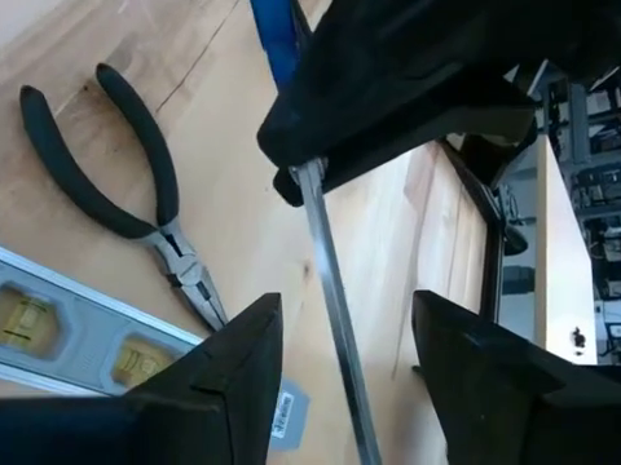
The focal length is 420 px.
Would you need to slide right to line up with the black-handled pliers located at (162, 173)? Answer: no
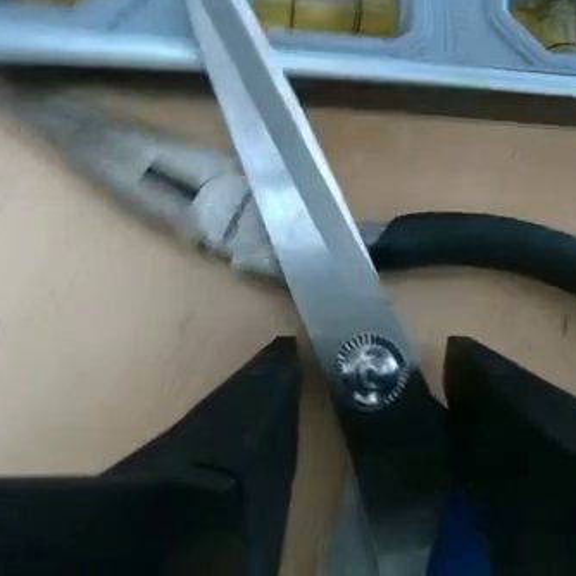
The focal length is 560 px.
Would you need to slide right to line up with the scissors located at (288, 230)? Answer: no
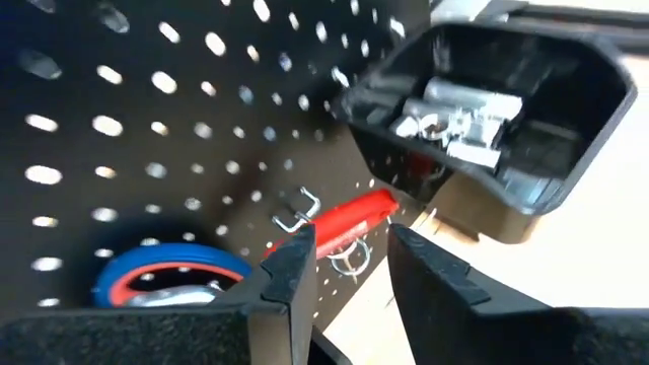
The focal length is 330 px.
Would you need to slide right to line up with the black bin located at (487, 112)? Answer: yes
